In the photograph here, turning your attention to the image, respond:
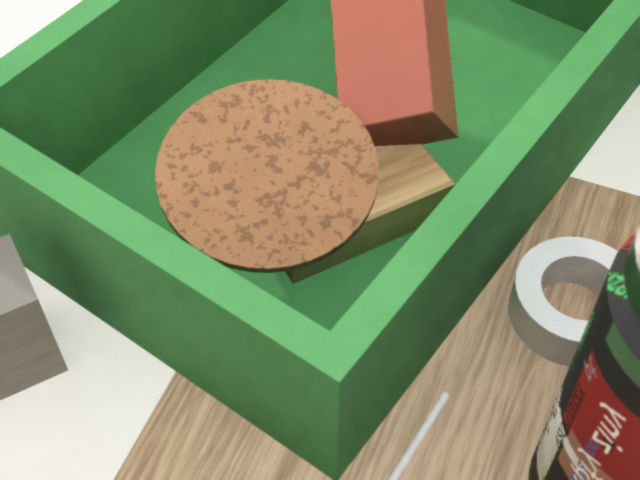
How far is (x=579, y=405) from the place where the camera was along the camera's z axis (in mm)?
273

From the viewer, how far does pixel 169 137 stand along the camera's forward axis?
1.244 ft

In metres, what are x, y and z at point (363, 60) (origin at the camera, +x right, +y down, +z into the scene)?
(0.018, -0.076, 0.393)

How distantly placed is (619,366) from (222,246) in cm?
16.5

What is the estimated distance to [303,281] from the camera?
0.398 m

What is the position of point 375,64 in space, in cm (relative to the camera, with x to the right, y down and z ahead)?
(2.3, -7.4, 39.0)

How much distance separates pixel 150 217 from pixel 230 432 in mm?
114

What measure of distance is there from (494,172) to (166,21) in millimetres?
185

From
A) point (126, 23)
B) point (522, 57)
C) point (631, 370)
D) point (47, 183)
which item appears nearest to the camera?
point (631, 370)

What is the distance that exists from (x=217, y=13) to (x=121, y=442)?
0.224 meters

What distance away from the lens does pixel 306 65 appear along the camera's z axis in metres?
0.484

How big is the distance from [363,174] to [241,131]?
0.054 m

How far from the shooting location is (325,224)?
361 millimetres

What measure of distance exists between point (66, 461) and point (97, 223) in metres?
0.095

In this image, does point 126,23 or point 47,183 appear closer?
point 47,183

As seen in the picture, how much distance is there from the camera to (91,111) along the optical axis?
1.385ft

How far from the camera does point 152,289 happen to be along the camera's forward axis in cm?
33.1

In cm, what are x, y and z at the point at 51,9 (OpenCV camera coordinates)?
(-15.0, -12.9, 51.8)

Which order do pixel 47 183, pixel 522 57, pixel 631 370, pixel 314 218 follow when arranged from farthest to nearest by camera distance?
1. pixel 522 57
2. pixel 314 218
3. pixel 47 183
4. pixel 631 370

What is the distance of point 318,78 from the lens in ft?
1.566

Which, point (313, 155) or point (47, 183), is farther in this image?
point (313, 155)

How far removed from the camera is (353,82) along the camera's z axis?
393 millimetres
